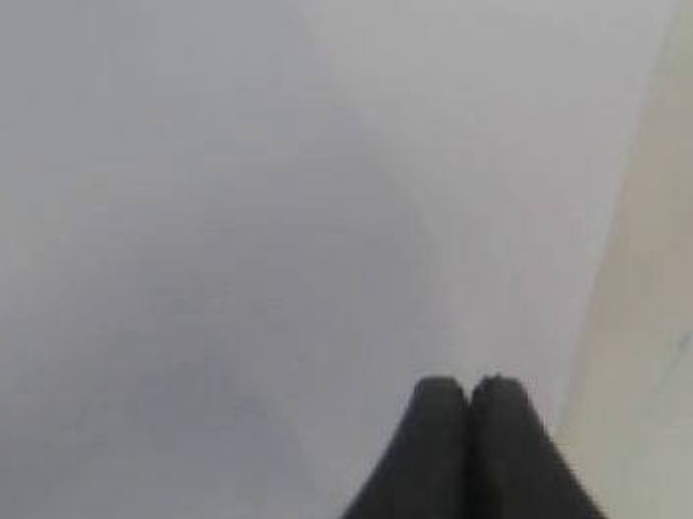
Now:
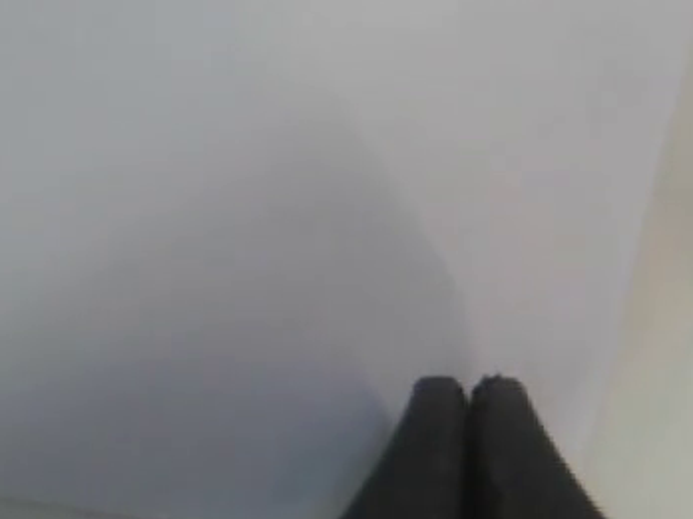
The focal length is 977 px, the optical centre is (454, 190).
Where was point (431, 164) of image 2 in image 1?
[346, 231]
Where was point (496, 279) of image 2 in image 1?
[419, 344]
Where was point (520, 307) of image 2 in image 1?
[447, 371]
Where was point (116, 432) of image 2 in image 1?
[8, 490]
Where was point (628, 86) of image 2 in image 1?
[565, 153]
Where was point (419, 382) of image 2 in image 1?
on the gripper
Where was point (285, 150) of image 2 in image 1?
[189, 220]
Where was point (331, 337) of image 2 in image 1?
[237, 400]
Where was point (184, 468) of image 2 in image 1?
out of view
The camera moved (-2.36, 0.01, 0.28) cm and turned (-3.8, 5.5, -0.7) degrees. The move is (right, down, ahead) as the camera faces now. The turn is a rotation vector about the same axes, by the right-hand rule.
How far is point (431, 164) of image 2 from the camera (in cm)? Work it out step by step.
Same point in image 1: (346, 231)
Lens distortion: small
Without the rotation = (346, 231) rotated by (3.8, -5.5, 0.7) degrees = (250, 164)
Disparity in x = 250 - 431 = -181 px
Pixels from centre = 250 - 454 = -204 px
Depth = (focal length * move right - pixels from centre * move ahead) / disparity = (977 * (-2.36) - (-204) * 0.28) / (-181) = (-2305.72 - (-57.12)) / (-181) = -2248.6 / (-181) = 12.4 cm
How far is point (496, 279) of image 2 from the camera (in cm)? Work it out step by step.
Same point in image 1: (419, 344)
Lens distortion: small
Without the rotation = (419, 344) rotated by (3.8, -5.5, 0.7) degrees = (324, 278)
Disparity in x = 324 - 496 = -172 px
Pixels from centre = 324 - 454 = -130 px
Depth = (focal length * move right - pixels from centre * move ahead) / disparity = (977 * (-2.36) - (-130) * 0.28) / (-172) = (-2305.72 - (-36.4)) / (-172) = -2269.32 / (-172) = 13.2 cm
